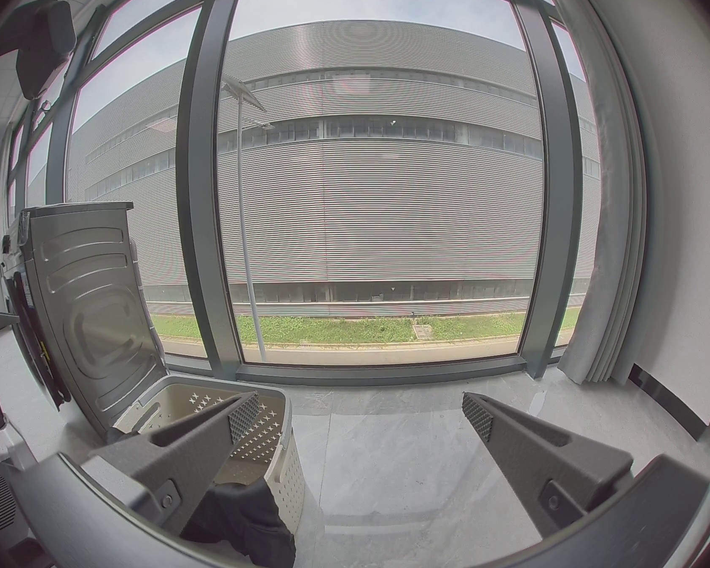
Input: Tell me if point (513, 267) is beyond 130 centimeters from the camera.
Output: Nope.
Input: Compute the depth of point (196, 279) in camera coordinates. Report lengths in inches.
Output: 27.5 inches, roughly.
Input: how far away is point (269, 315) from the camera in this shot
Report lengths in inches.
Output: About 35.9 inches from the camera.
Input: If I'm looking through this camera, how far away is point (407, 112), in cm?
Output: That's 67.3 centimeters.
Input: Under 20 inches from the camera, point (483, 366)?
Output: Nope.
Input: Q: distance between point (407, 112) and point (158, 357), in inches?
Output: 51.7 inches
